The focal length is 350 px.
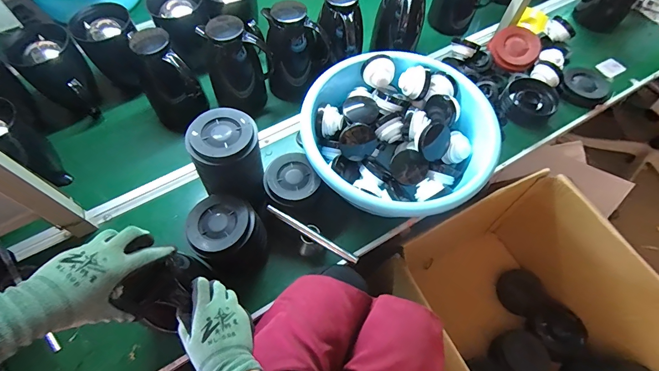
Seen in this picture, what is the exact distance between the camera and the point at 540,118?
0.844 meters

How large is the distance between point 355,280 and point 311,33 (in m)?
0.530

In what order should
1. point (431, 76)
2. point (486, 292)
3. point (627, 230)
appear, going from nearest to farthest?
point (431, 76), point (486, 292), point (627, 230)

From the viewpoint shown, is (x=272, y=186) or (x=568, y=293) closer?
(x=272, y=186)

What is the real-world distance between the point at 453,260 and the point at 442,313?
0.158 m

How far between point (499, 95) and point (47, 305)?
0.923m

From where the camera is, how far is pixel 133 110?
2.424 ft

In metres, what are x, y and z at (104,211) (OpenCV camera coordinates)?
(-0.438, 0.051, 0.654)

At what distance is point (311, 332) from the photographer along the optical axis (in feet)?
1.779

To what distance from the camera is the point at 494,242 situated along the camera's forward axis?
1069 millimetres

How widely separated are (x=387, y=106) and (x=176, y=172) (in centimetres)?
46.9

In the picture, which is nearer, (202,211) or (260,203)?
(202,211)

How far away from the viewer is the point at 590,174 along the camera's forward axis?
114.2 cm

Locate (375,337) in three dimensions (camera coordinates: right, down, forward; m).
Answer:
(0.072, 0.240, 0.556)

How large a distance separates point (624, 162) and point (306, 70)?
1.483 m

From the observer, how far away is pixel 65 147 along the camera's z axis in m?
0.666

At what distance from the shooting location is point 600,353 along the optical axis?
0.897m

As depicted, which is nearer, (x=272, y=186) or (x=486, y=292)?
(x=272, y=186)

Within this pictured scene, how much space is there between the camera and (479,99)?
2.324 feet

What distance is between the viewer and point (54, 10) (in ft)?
2.204

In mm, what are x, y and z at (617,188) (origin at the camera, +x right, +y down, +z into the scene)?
(889, 6, 1112)

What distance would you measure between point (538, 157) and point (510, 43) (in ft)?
1.511

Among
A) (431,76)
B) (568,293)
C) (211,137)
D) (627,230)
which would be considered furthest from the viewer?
(627,230)
